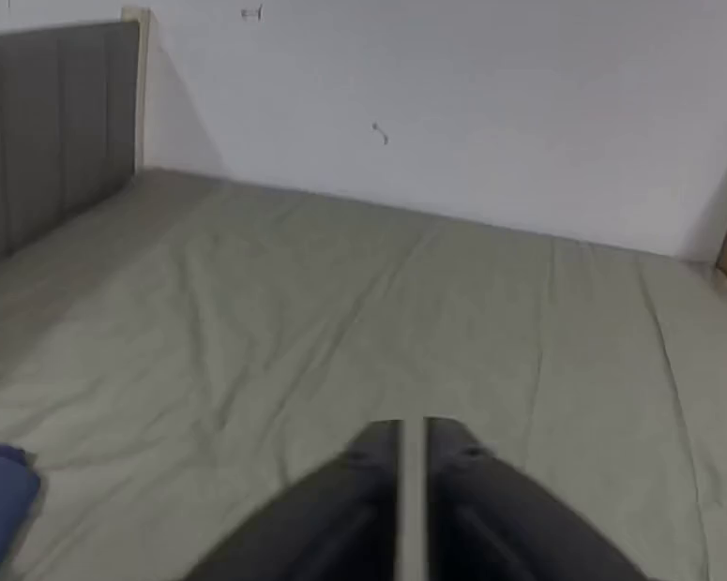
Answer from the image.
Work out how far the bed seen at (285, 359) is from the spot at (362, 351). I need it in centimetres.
roughly 10.7 cm
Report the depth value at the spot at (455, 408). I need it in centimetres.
64.7 cm or so.
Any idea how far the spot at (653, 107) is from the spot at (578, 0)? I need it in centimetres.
Somewhere around 30.6 cm.
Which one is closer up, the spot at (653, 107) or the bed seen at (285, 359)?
I'd say the bed seen at (285, 359).
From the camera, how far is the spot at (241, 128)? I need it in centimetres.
Its depth is about 119.2 cm.
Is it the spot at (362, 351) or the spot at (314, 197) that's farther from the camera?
The spot at (314, 197) is further away.
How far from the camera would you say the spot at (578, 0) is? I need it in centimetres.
I'd say 95.9 cm.
